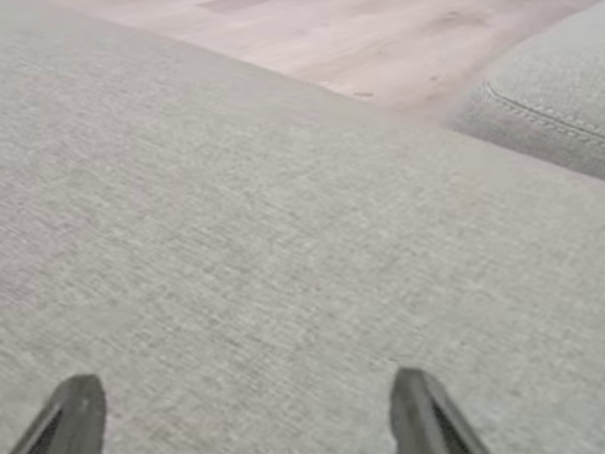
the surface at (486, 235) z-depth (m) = 0.200
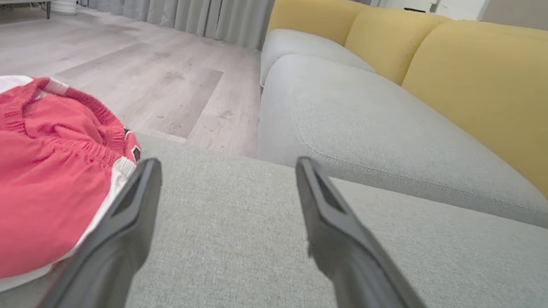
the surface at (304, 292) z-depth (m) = 0.263
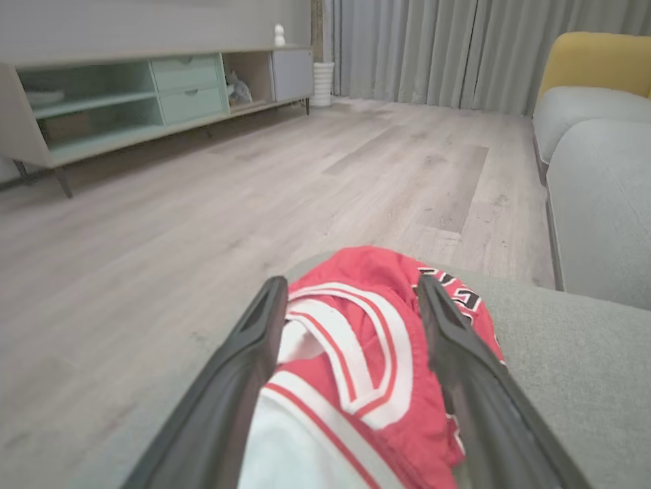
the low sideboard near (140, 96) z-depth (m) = 1.600
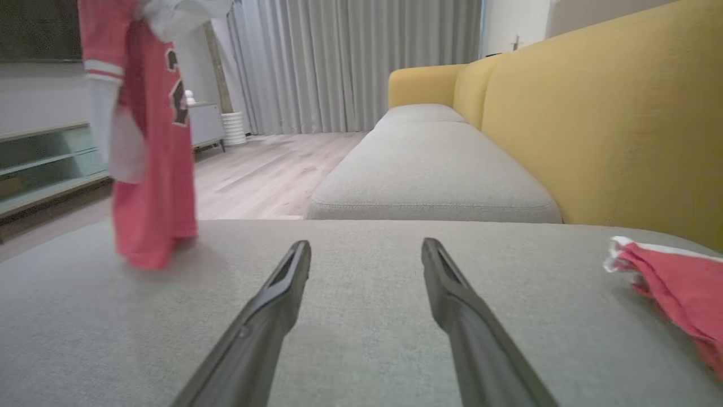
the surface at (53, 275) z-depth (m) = 0.339
